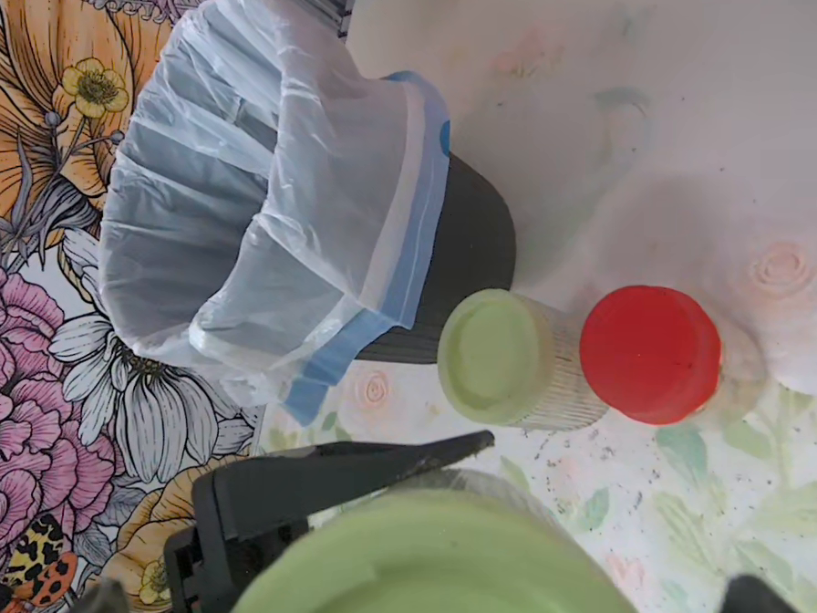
- Is the red lid at 653,352's width under 3.2 cm? (Y/N)
- N
- Can you tell me whether the red lid at 653,352 or the green lid at 499,356 is closer to the camera? Tell me briefly.
- The red lid, I think.
